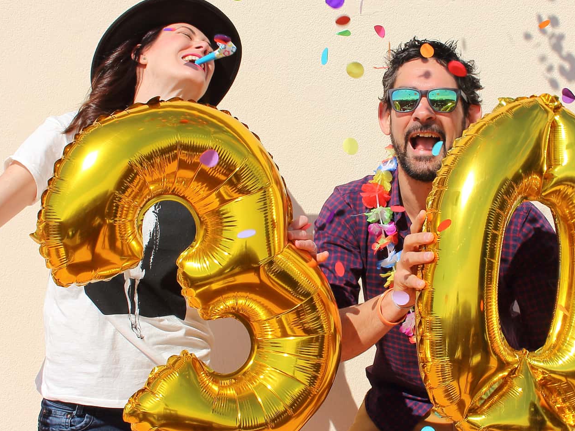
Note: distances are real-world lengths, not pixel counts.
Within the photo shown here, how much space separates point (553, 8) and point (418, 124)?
1.10 meters

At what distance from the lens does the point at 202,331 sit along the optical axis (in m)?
1.77

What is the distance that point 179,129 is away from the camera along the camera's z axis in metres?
1.34

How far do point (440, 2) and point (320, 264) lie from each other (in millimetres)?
1267

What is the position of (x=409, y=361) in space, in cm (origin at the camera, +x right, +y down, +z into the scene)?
(35, 42, 179)

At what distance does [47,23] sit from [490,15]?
169 centimetres

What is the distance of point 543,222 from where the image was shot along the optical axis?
6.00 feet

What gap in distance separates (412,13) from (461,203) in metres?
1.36

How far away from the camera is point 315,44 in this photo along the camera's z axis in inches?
96.8

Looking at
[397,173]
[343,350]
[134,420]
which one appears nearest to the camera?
[134,420]

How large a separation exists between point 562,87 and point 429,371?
1.58 m

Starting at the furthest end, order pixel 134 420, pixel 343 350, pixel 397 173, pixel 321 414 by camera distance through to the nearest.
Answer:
pixel 321 414 > pixel 397 173 > pixel 343 350 > pixel 134 420

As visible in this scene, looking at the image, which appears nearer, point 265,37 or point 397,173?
point 397,173

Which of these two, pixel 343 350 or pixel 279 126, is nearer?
pixel 343 350

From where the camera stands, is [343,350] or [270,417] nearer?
[270,417]

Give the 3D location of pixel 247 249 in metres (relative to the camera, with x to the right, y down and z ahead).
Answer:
(-0.08, 0.07, 1.35)

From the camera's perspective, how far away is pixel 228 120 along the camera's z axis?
4.65 feet

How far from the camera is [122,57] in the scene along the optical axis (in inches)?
74.0

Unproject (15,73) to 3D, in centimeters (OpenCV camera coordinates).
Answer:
(-101, -53, 244)

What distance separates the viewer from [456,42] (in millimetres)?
2351

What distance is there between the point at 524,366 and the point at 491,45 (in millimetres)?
1504

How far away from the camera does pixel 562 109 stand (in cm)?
144

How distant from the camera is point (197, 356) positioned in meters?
1.69
